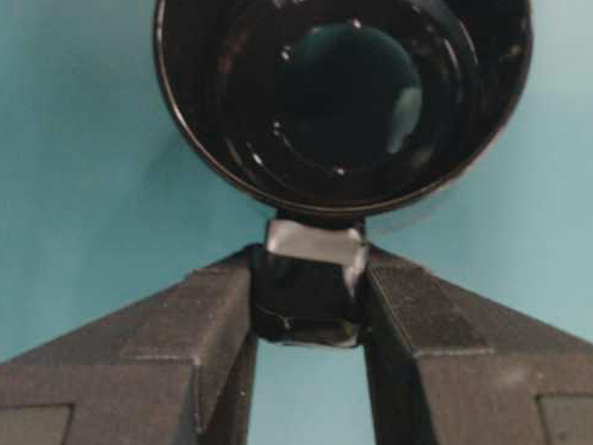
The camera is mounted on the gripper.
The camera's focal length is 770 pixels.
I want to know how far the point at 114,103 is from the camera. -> Approximately 0.218 meters.
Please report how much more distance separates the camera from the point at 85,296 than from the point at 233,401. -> Approximately 0.077 meters.
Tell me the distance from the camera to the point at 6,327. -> Approximately 0.209 meters.
